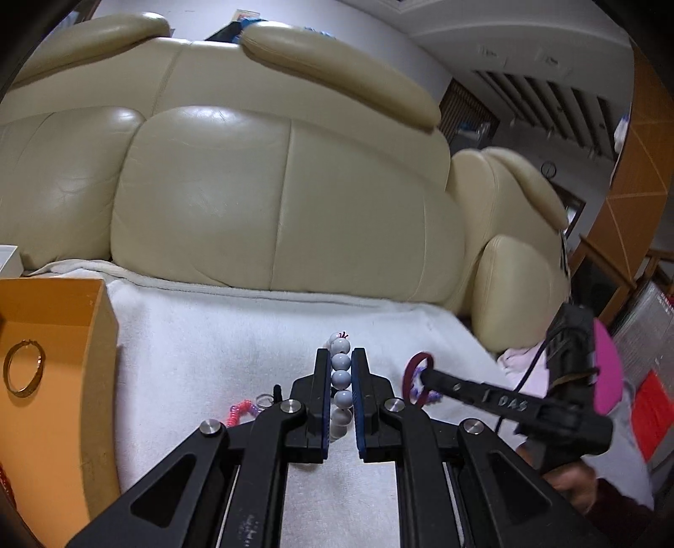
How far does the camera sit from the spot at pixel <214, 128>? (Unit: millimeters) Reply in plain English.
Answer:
That's 282 millimetres.
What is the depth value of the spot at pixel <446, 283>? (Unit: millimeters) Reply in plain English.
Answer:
Depth: 540 millimetres.
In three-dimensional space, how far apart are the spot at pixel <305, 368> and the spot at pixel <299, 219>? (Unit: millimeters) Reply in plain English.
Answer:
Best guess: 187 millimetres.
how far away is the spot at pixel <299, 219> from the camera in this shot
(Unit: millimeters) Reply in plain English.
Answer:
328 millimetres, roughly.
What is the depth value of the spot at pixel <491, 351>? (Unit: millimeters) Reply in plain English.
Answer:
Looks like 548 millimetres.
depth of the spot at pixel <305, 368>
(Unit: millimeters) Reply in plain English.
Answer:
Maybe 260 millimetres.
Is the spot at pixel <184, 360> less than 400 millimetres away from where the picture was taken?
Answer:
Yes
